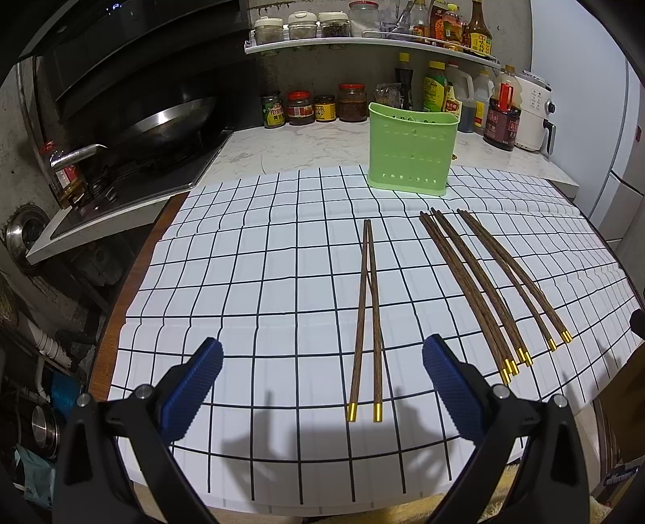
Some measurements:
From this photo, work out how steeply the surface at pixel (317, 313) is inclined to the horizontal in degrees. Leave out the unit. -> 0
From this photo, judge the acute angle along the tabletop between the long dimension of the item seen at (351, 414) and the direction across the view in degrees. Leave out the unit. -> 82
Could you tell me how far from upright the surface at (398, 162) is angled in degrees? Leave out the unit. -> 1
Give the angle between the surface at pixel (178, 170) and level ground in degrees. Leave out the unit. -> 3
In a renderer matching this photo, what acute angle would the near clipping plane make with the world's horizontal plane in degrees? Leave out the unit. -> 44
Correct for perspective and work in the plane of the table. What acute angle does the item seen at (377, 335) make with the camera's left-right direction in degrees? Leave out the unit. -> 86
